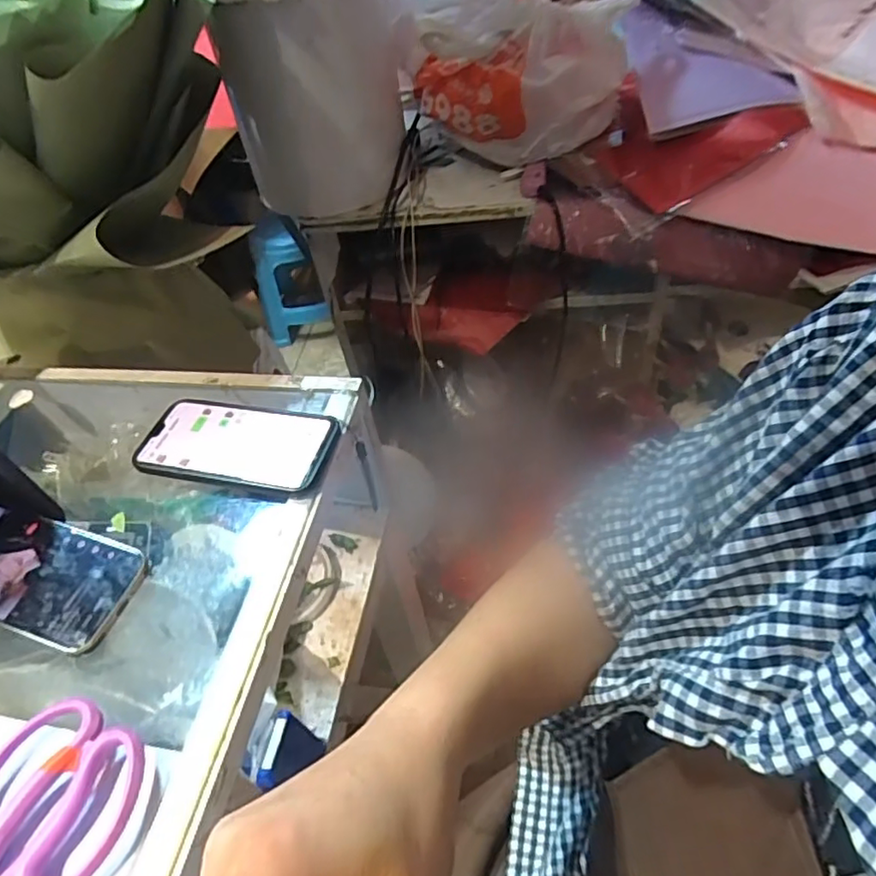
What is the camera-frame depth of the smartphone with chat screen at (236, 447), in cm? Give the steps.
Opposite edges: (146, 435), (330, 457)
Actual span across the line of sight ~ 14.9 cm
Span in pixels = sqrt((330 - 146)**2 + (457 - 435)**2) = 185 px
Focal length ~ 590 px
Depth = focal length * actual span / span in pixels = 590 * 14.9 / 185 = 47.5 cm
